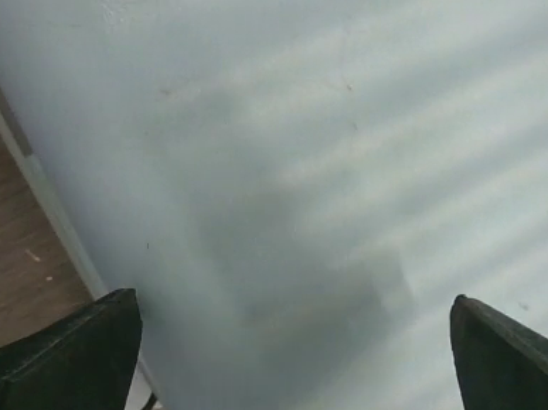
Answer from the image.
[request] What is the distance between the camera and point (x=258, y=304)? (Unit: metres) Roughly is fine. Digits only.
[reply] 0.15
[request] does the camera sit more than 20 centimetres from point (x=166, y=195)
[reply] no
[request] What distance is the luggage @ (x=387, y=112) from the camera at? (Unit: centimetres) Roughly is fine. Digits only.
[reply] 16
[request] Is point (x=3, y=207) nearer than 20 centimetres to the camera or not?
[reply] no
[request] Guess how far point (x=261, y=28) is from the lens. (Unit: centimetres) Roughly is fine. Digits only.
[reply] 15
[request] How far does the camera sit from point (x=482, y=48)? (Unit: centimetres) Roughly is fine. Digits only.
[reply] 17
